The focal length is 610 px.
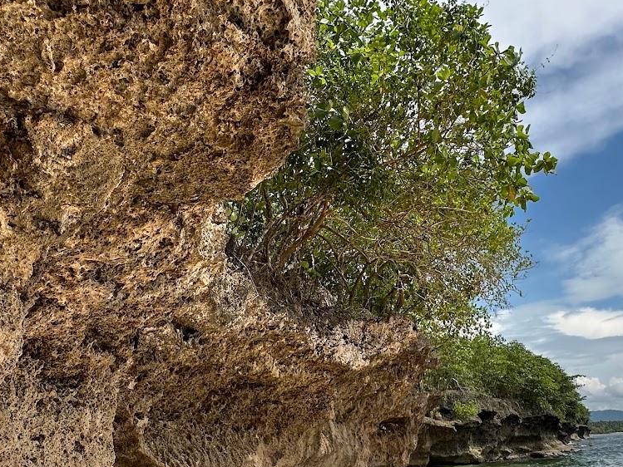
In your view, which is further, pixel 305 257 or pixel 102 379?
pixel 305 257

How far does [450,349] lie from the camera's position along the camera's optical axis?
1960 cm

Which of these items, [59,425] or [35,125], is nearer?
[35,125]

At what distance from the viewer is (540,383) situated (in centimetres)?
4838

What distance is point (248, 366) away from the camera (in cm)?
1037

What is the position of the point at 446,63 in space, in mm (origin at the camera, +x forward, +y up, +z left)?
(10217, 2774, -2236)

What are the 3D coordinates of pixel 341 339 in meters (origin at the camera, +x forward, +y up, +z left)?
(11.94, -2.14, -0.61)

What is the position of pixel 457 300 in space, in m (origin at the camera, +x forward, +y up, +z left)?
(15.37, -1.75, -3.77)

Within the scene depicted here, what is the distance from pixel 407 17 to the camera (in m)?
11.2

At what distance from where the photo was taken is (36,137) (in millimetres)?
4141

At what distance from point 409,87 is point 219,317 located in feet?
16.4

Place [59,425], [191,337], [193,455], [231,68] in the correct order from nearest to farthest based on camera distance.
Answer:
[231,68], [59,425], [191,337], [193,455]

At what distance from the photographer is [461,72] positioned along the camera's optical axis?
32.7 ft

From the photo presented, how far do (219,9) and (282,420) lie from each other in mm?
9903

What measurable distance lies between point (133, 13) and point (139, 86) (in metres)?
0.49

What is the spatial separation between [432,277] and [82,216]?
10691 millimetres

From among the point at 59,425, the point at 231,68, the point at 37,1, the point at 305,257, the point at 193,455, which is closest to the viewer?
the point at 37,1

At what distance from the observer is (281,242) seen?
12551mm

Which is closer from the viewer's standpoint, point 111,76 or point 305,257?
point 111,76

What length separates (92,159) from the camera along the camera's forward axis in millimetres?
4495

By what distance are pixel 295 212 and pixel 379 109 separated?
8.84 feet

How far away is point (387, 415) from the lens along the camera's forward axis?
16168 millimetres

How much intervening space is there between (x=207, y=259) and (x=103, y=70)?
2.98 meters
